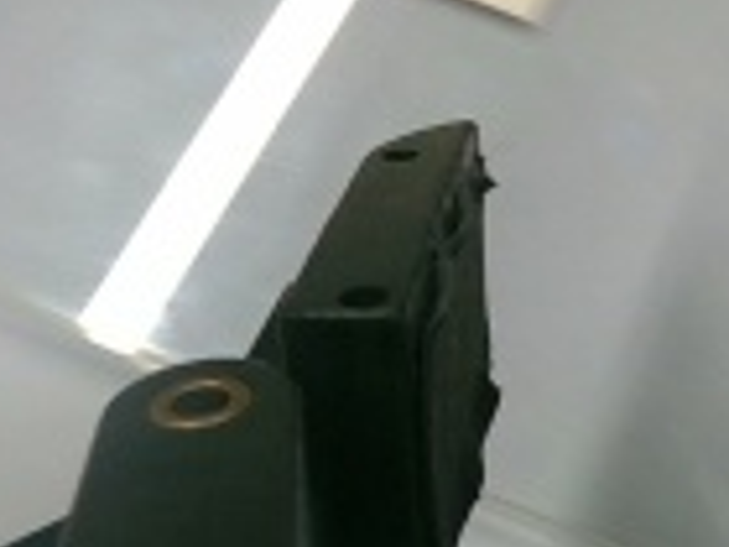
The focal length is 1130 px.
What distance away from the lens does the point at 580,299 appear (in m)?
0.153

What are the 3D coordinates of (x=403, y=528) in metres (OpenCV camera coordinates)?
(0.003, 0.019, 0.085)

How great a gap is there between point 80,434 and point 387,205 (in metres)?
0.070

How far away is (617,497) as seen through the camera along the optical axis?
139mm

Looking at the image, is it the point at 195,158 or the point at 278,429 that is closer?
the point at 278,429

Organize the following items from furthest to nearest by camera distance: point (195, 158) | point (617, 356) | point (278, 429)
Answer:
point (195, 158)
point (617, 356)
point (278, 429)

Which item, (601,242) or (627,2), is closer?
(601,242)

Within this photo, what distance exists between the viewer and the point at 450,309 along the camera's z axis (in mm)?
91

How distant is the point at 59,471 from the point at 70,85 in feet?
0.193

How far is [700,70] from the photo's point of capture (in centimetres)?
17.1

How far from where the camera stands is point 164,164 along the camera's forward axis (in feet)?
0.554

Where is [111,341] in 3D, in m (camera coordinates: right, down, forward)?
(-0.031, 0.009, 0.156)

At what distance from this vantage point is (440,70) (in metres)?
0.174

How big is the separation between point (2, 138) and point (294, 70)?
4.1 cm

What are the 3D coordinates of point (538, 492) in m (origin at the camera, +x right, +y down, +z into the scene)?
(0.022, 0.027, 0.141)

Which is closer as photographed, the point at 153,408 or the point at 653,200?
the point at 153,408

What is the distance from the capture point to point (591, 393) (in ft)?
0.480

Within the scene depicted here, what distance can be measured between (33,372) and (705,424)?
0.086 metres

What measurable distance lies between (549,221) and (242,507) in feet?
0.323

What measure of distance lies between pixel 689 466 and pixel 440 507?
6.5 centimetres

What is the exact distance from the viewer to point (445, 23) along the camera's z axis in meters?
0.178

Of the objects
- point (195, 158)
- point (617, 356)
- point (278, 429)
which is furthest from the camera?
point (195, 158)

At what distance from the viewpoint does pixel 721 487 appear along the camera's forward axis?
0.138 metres
